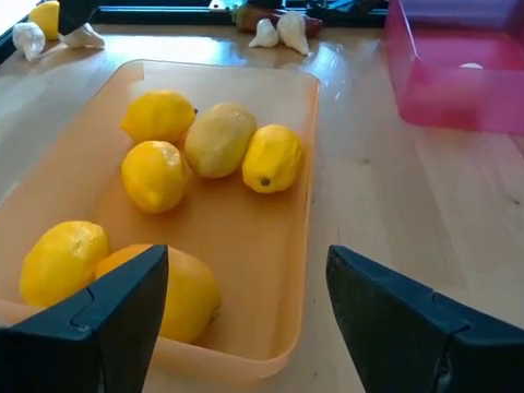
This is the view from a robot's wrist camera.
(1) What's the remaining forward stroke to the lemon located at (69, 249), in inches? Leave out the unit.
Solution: 3.5
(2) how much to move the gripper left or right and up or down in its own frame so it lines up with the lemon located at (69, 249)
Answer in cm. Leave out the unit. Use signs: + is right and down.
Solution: [-9.8, 4.3]
